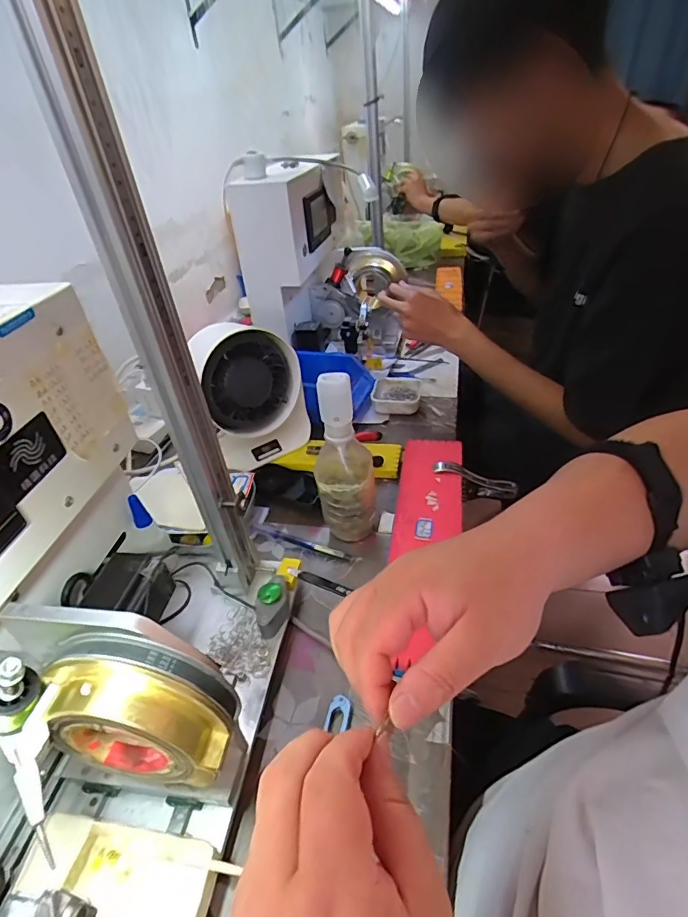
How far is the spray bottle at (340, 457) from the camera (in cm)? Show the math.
Opposite edges: (334, 373), (352, 543)
True span ≈ 19.3 cm
Span in the image = √((352 − 334)² + (543 − 373)²) = 171 px
Focal length ≈ 480 px
Distance from the camera = focal length × true span / span in the image = 480 × 19.3 / 171 = 54.2 cm
